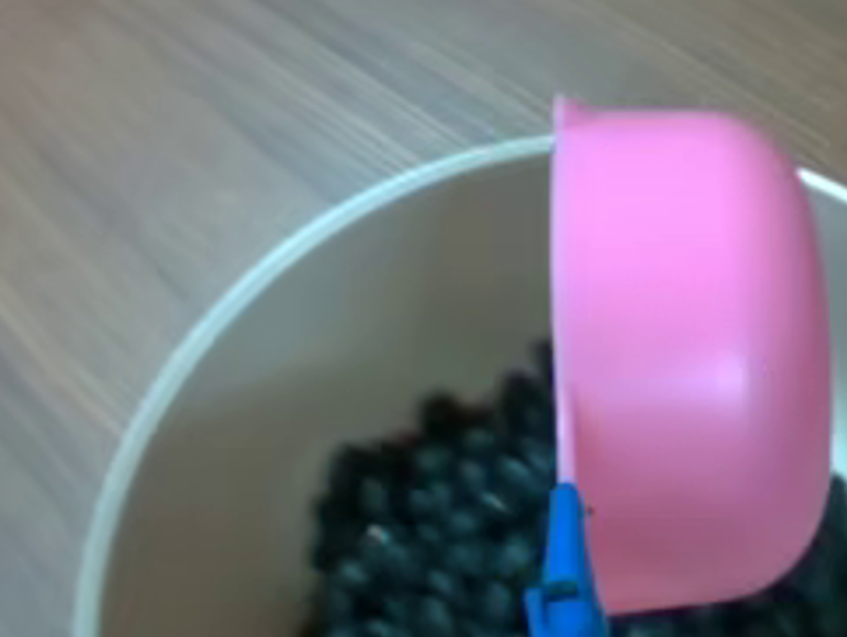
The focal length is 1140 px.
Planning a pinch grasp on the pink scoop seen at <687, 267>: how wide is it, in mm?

Approximately 34mm.

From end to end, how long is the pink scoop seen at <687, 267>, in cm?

7cm, roughly.

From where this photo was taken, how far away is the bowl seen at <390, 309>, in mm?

The depth is 235mm.

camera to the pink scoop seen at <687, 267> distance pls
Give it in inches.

The pink scoop seen at <687, 267> sits about 5in away.

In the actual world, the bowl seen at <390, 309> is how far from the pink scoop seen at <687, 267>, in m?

approx 0.11m

